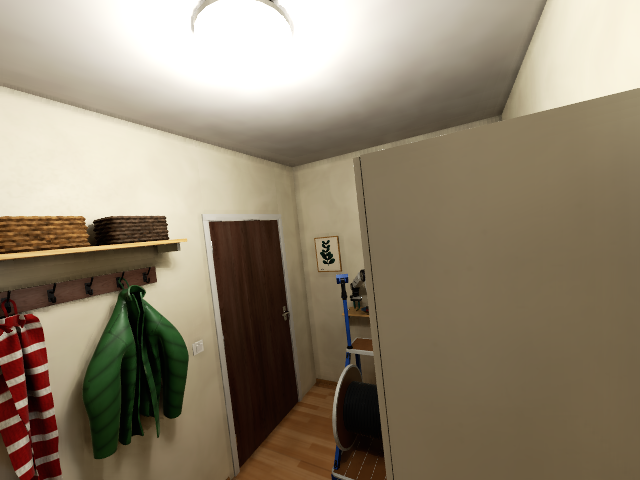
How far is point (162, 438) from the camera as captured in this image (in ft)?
5.427

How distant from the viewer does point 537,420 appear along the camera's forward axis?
1.756 feet

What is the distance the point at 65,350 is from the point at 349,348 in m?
1.772

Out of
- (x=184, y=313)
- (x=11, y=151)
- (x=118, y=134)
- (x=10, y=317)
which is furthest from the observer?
(x=184, y=313)

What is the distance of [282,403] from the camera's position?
2.692m

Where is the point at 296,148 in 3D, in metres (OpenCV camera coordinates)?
(-0.219, -0.851, 2.509)

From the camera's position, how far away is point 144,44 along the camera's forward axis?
1.033 metres

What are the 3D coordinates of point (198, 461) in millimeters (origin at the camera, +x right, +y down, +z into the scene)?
(-833, 1518, 1850)

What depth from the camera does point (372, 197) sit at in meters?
0.653

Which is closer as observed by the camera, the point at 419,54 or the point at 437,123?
the point at 419,54

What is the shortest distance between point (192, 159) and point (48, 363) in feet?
4.676

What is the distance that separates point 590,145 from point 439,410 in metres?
0.608

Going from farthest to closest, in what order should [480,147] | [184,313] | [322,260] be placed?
1. [322,260]
2. [184,313]
3. [480,147]

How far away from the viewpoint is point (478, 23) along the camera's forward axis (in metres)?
1.122

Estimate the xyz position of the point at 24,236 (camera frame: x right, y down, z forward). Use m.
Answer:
(-1.138, -0.013, 1.039)

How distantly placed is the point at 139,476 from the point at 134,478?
0.027 metres

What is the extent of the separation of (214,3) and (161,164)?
3.920 feet

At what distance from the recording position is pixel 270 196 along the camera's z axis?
109.87 inches

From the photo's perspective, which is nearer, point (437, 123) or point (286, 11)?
point (286, 11)

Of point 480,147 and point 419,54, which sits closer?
point 480,147

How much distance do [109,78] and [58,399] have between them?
1496mm

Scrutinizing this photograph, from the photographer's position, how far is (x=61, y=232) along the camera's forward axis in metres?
1.128

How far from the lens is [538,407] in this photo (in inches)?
20.98
